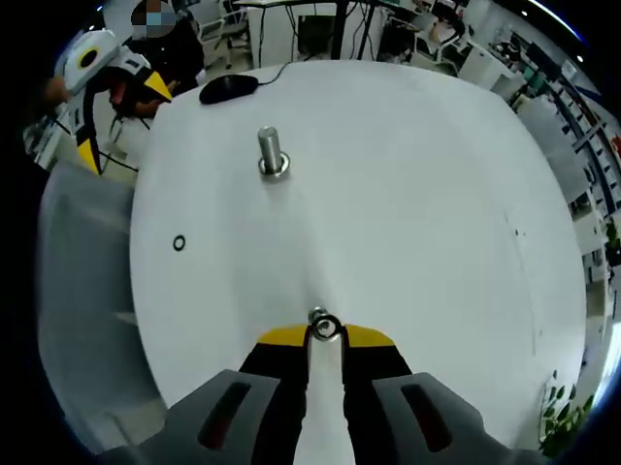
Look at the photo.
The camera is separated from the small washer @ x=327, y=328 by 13 cm.
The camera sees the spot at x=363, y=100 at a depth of 29 cm.
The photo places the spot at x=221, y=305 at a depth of 19 cm.
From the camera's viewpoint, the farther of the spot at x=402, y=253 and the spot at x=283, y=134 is the spot at x=283, y=134.
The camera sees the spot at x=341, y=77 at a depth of 31 cm.
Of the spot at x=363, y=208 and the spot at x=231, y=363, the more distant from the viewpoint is the spot at x=363, y=208.
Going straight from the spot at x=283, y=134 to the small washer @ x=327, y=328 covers 24 cm.
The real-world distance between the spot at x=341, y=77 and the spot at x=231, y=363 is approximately 49 cm.
